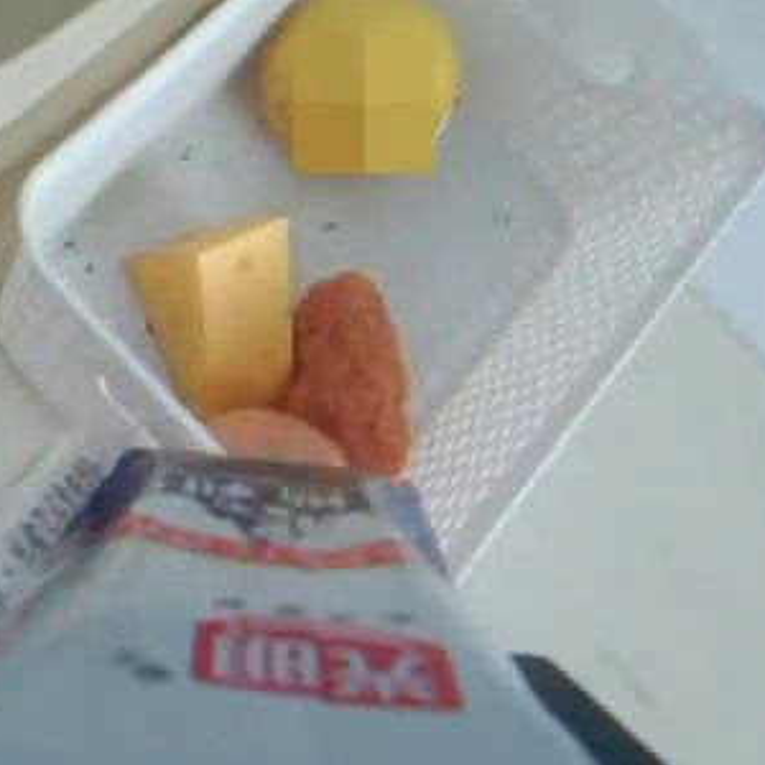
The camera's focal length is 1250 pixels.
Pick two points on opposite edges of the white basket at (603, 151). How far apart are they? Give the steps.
Real size ≈ 14.6 cm
Opposite edges: (201, 22), (564, 433)
Size in the image = √((564 − 201)² + (433 − 22)²) = 548 px
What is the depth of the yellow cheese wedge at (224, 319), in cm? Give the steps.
Real size ≈ 5.6 cm
Opposite edges: (205, 230), (244, 407)
Size in the image = √((244 − 205)² + (407 − 230)²) = 181 px
Distance from the camera = focal length × real size / size in the image = 1250 × 5.6 / 181 = 38.7 cm
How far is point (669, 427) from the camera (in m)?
0.47
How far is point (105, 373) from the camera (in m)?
0.32
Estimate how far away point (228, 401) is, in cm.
38.4
